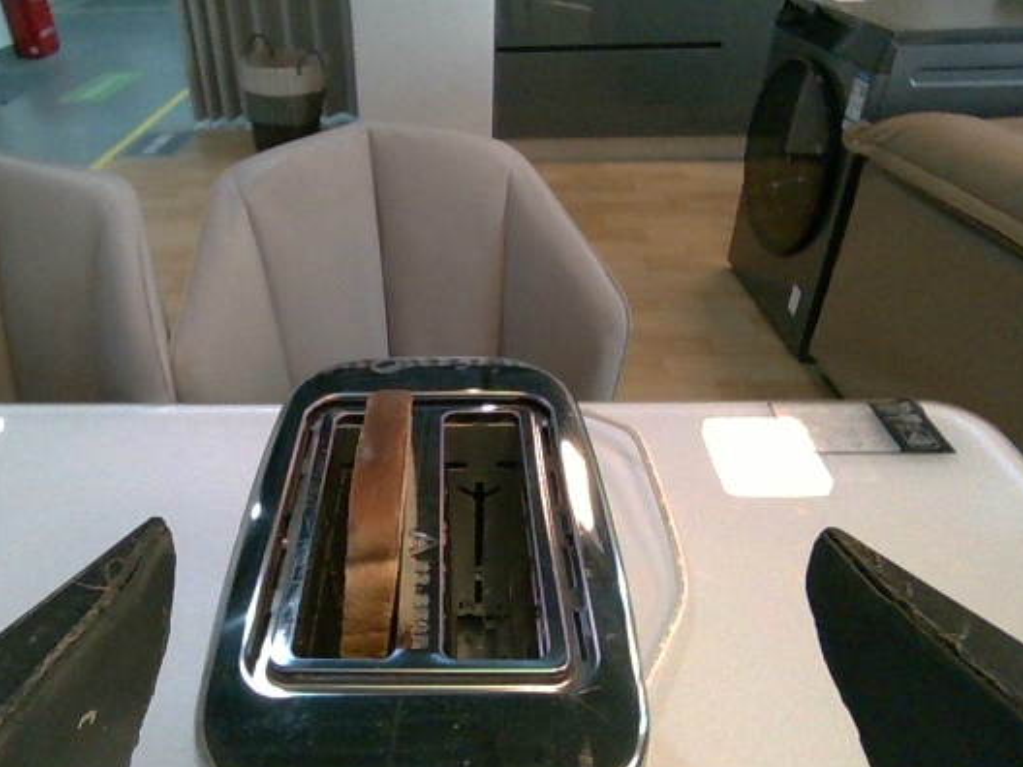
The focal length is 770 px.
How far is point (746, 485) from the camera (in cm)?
61.9
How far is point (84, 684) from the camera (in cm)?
7.7
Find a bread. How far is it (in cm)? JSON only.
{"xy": [380, 494], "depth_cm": 28.7}
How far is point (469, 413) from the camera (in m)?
0.381
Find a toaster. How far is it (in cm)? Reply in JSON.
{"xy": [496, 719], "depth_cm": 24.1}
